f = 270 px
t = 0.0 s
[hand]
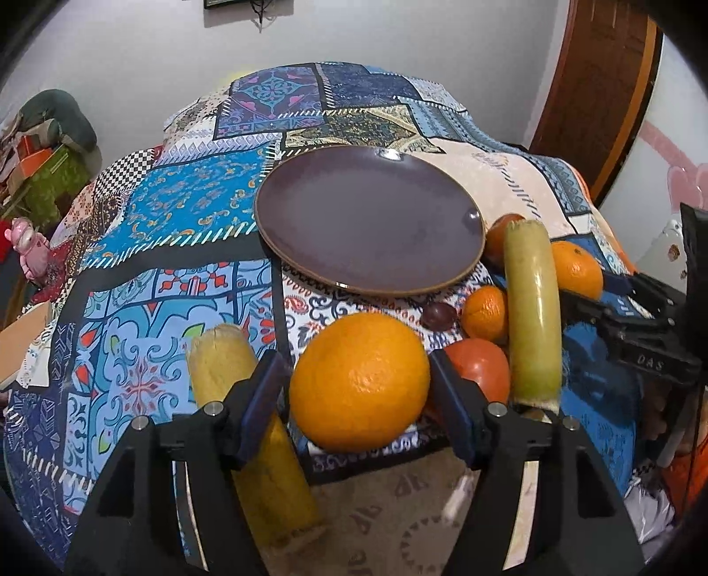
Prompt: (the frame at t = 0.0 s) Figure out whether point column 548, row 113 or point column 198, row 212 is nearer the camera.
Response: Point column 198, row 212

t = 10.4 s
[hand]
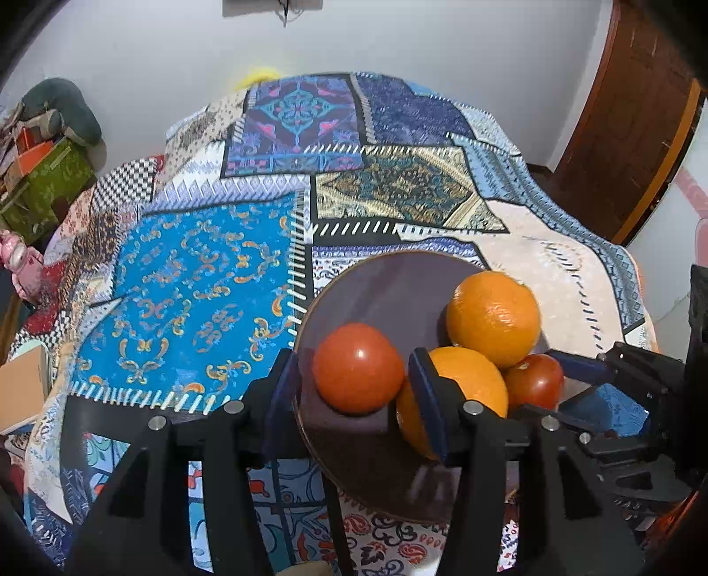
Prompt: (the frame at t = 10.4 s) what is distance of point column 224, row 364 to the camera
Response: Approx. 15.7 centimeters

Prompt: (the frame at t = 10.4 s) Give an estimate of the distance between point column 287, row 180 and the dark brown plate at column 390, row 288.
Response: Approx. 22.1 centimeters

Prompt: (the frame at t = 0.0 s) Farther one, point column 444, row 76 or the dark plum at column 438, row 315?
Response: Point column 444, row 76

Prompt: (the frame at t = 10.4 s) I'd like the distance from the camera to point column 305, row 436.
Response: Approx. 12.3 centimeters

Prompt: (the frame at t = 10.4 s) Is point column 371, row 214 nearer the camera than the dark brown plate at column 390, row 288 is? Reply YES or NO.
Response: NO

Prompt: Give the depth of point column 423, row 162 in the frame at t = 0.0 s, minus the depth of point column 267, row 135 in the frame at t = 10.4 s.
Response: -7.6 centimeters

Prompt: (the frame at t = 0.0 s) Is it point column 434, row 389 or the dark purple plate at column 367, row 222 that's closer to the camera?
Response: Point column 434, row 389

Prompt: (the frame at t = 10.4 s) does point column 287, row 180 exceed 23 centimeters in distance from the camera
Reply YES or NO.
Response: YES

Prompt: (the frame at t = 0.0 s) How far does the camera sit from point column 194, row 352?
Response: Approx. 11.1 centimeters

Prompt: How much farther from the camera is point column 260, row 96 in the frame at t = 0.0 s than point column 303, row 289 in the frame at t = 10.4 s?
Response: 22.1 centimeters

